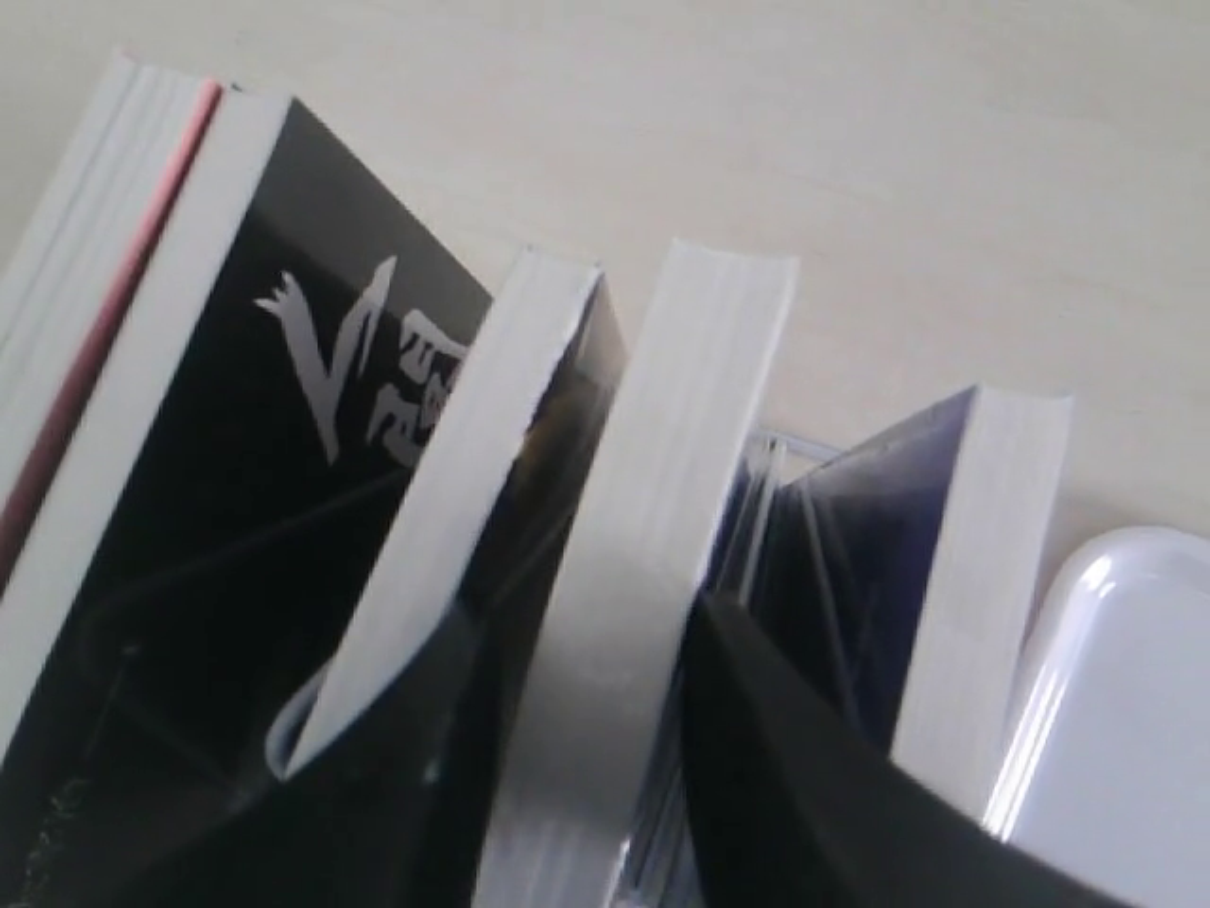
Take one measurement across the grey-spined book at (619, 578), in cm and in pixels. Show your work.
Real span ≈ 1.6 cm
Opposite edges: (562, 561), (690, 599)
Span in the image = √((690 - 562)² + (599 - 561)²) = 134 px
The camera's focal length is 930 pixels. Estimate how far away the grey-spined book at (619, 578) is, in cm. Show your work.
Depth = focal length × real span / span in the image = 930 × 1.6 / 134 = 11.1 cm
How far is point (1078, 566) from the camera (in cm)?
29.3
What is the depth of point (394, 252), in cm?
18.3
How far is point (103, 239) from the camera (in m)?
0.129
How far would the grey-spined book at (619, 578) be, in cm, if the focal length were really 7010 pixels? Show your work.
Depth = focal length × real span / span in the image = 7010 × 1.6 / 134 = 83.7 cm
